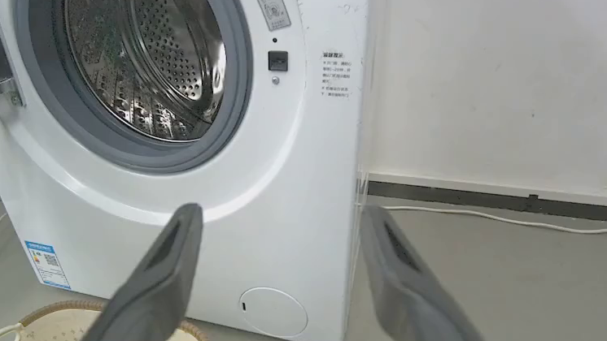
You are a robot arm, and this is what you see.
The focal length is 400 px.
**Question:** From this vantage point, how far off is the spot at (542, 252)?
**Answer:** 88.6 centimeters.

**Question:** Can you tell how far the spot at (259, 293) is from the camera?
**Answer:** 60.0 centimeters.

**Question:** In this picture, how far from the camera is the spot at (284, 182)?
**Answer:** 49.5 centimeters.

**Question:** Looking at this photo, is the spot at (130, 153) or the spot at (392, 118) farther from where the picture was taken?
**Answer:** The spot at (392, 118).

